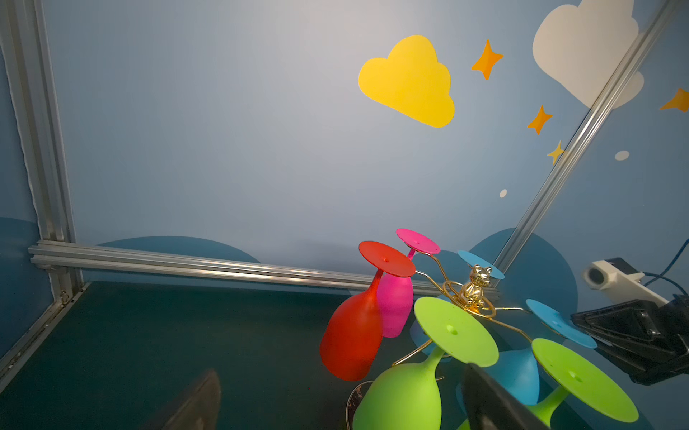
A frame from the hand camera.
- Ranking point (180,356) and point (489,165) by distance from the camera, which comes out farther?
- point (489,165)
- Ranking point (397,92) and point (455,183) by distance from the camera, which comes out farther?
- point (455,183)
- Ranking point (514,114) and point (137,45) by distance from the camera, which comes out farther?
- point (514,114)
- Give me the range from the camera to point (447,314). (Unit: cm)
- 21.6 cm
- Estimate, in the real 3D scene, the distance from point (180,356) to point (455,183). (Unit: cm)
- 73.1 cm
